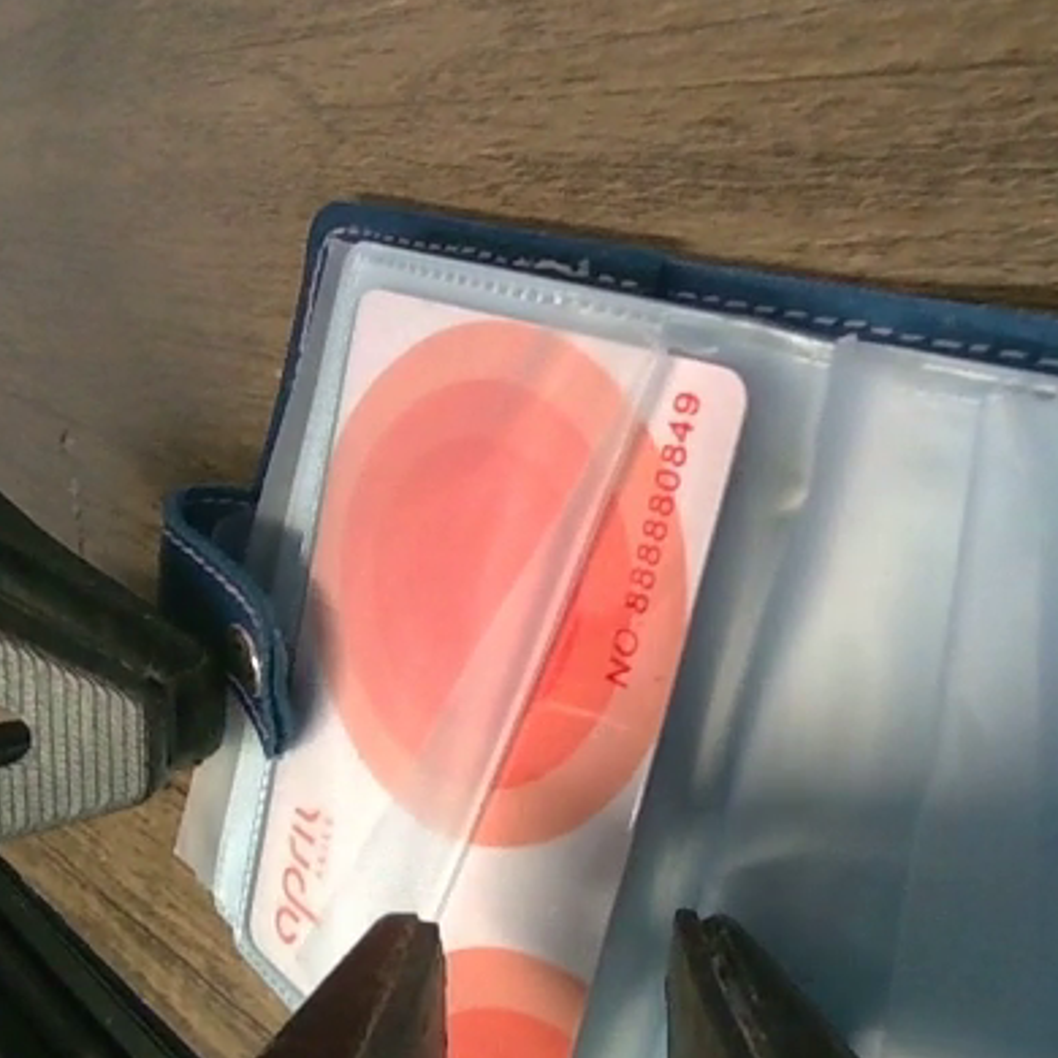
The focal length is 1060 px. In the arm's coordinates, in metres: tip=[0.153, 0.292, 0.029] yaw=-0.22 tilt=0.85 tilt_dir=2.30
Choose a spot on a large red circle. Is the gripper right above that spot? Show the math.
Large red circle: at (476, 440)
Spot straight below the gripper: (604, 962)
Error right in the picture: about -0.014 m
Error up in the picture: about 0.050 m
Picture right, in the arm's axes = (cos(yaw), sin(yaw)) = (cos(-0.22), sin(-0.22)) = (0.976, -0.218)
Picture up, in the arm's axes = (-sin(yaw), cos(yaw)) = (0.218, 0.976)
Move = error right * picture right + error up * picture up = -0.014 * (0.976, -0.218) + 0.050 * (0.218, 0.976) = (-0.003, 0.052) m
Target = tip + move = (0.153, 0.292) + (-0.003, 0.052) = (0.150, 0.344) m
Distance to move = sqrt((-0.003)^2 + 0.052^2) = 0.052 m
Lined up (within 0.02 m)? 0.052 >= 0.02, so no
